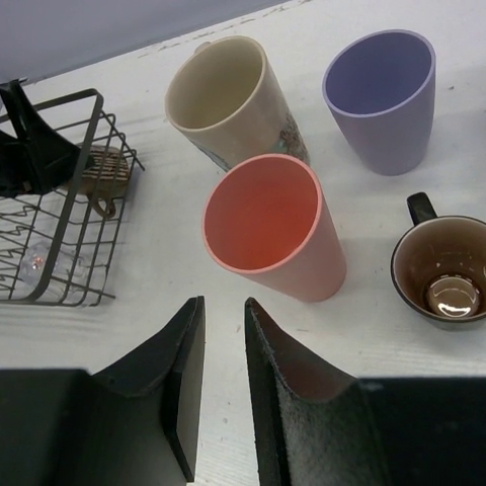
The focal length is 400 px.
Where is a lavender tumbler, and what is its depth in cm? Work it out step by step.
Location: (379, 81)
Edge pixels: (379, 32), (379, 173)
Apparent size = 173 − 32 = 141 px
True size ≈ 11.2 cm
Depth = focal length × true size / apparent size = 400 × 11.2 / 141 = 31.8 cm
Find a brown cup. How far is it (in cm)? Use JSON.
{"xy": [454, 268], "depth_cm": 28.9}
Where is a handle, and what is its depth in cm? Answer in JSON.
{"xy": [422, 212], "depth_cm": 27.1}
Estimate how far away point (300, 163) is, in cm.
25.5
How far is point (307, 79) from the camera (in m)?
0.445
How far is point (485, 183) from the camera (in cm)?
31.7
